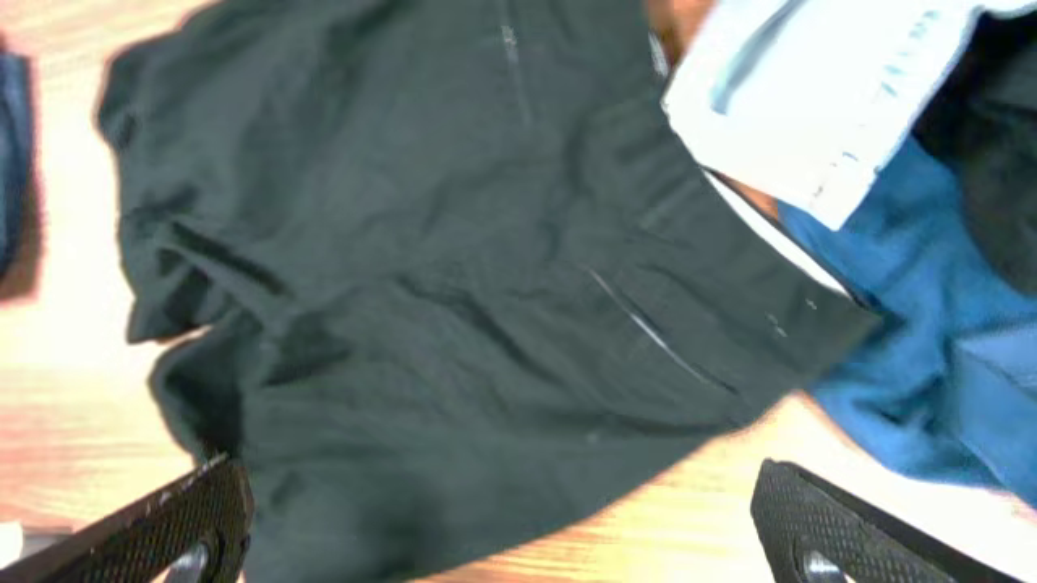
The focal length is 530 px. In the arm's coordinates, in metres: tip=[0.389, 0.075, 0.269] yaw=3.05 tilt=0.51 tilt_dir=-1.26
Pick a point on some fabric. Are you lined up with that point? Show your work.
Fabric: at (807, 78)
Where the gripper would land: (601, 358)
Offset right in the picture ~ 0.123 m
Offset up in the picture ~ 0.169 m
Picture right, in the arm's axes = (cos(yaw), sin(yaw)) = (cos(3.05), sin(3.05)) = (-0.996, 0.091)
Picture up, in the arm's axes = (-sin(yaw), cos(yaw)) = (-0.091, -0.996)
Move = offset right * picture right + offset up * picture up = 0.123 * (-0.996, 0.091) + 0.169 * (-0.091, -0.996) = (-0.138, -0.157) m
New position = tip + move = (0.389, 0.075) + (-0.138, -0.157) = (0.251, -0.082) m
Distance to move = sqrt((-0.138)**2 + (-0.157)**2) = 0.209 m
Lined up (within 0.02 m)? 0.209 >= 0.02, so no
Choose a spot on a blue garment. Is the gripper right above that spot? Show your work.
Blue garment: at (930, 394)
Where the gripper would land: (601, 358)
Offset right in the picture ~ 0.192 m
Offset up in the picture ~ -0.016 m
Picture right, in the arm's axes = (cos(yaw), sin(yaw)) = (cos(3.05), sin(3.05)) = (-0.996, 0.091)
Picture up, in the arm's axes = (-sin(yaw), cos(yaw)) = (-0.091, -0.996)
Move = offset right * picture right + offset up * picture up = 0.192 * (-0.996, 0.091) + (-0.016) * (-0.091, -0.996) = (-0.190, 0.033) m
New position = tip + move = (0.389, 0.075) + (-0.190, 0.033) = (0.199, 0.108) m
Distance to move = sqrt((-0.190)**2 + 0.033**2) = 0.193 m
Lined up (within 0.02 m)? 0.193 >= 0.02, so no
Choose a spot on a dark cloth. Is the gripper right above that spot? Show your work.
Dark cloth: at (503, 313)
Where the gripper would land: (601, 358)
Offset right in the picture ~ -0.071 m
Offset up in the picture ~ 0.030 m
Picture right, in the arm's axes = (cos(yaw), sin(yaw)) = (cos(3.05), sin(3.05)) = (-0.996, 0.091)
Picture up, in the arm's axes = (-sin(yaw), cos(yaw)) = (-0.091, -0.996)
Move = offset right * picture right + offset up * picture up = -0.071 * (-0.996, 0.091) + 0.030 * (-0.091, -0.996) = (0.068, -0.036) m
New position = tip + move = (0.389, 0.075) + (0.068, -0.036) = (0.457, 0.039) m
Distance to move = sqrt(0.068**2 + (-0.036)**2) = 0.077 m
Lined up (within 0.02 m)? 0.077 >= 0.02, so no
